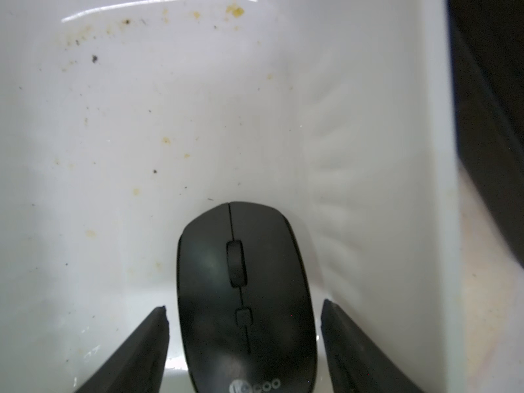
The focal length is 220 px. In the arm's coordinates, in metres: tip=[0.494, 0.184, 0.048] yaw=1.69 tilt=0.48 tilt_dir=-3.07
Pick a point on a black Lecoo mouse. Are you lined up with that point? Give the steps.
Black Lecoo mouse: pixel (244, 272)
Where the gripper would land: (244, 317)
Offset right in the image: about -0.001 m
Offset up in the image: about 0.018 m
Image right, in the arm's axes = (cos(yaw), sin(yaw)) = (cos(1.69), sin(1.69)) = (-0.119, 0.993)
Image up, in the arm's axes = (-sin(yaw), cos(yaw)) = (-0.993, -0.119)
Move = offset right * image right + offset up * image up = -0.001 * (-0.119, 0.993) + 0.018 * (-0.993, -0.119) = (-0.018, -0.003) m
New position = tip + move = (0.494, 0.184) + (-0.018, -0.003) = (0.476, 0.181) m
Length of the move = sqrt((-0.018)^2 + (-0.003)^2) = 0.018 m
Lined up (within 0.02 m)? 0.018 < 0.02, so yes
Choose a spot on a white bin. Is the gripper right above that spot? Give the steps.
White bin: pixel (102, 136)
Where the gripper would land: (244, 317)
Offset right in the image: about -0.073 m
Offset up in the image: about 0.077 m
Image right, in the arm's axes = (cos(yaw), sin(yaw)) = (cos(1.69), sin(1.69)) = (-0.119, 0.993)
Image up, in the arm's axes = (-sin(yaw), cos(yaw)) = (-0.993, -0.119)
Move = offset right * image right + offset up * image up = -0.073 * (-0.119, 0.993) + 0.077 * (-0.993, -0.119) = (-0.068, -0.082) m
New position = tip + move = (0.494, 0.184) + (-0.068, -0.082) = (0.426, 0.102) m
Length of the move = sqrt((-0.068)^2 + (-0.082)^2) = 0.107 m
Lined up (within 0.02 m)? 0.107 >= 0.02, so no
